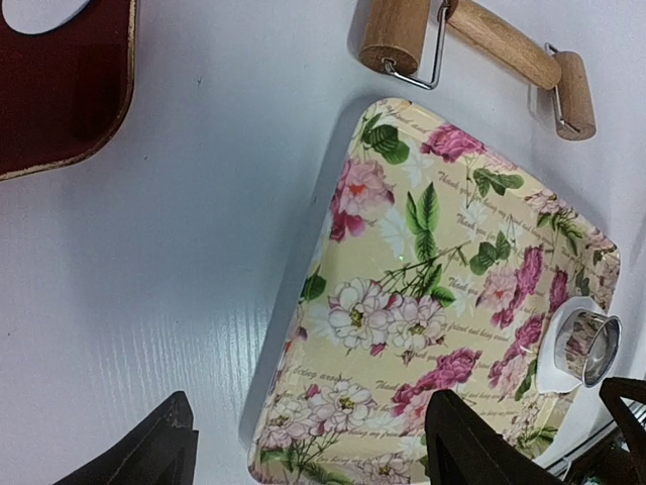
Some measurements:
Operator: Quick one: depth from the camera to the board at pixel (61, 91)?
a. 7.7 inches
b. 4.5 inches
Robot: b
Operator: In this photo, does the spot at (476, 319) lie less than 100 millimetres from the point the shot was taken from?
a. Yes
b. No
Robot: b
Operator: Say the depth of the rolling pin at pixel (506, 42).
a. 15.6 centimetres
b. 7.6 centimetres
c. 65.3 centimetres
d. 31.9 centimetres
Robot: a
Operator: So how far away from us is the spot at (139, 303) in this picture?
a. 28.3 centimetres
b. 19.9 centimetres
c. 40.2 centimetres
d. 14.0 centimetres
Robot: d
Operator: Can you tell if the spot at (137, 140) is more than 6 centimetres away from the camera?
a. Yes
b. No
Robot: a
